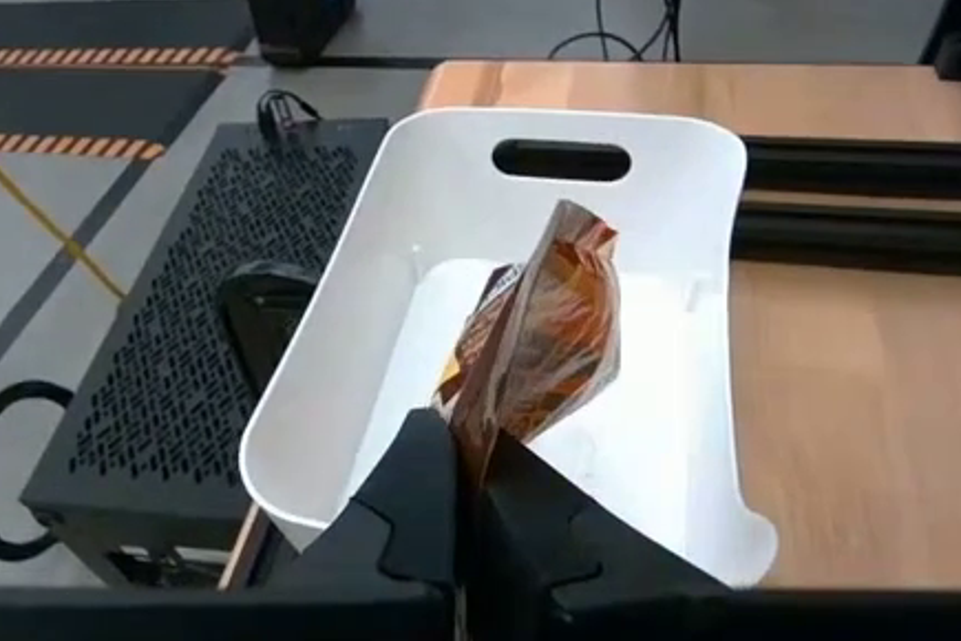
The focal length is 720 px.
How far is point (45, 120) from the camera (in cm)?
222.4
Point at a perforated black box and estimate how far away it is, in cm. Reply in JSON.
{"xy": [135, 482], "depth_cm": 62.0}
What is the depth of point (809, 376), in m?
0.282
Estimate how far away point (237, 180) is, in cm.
90.7
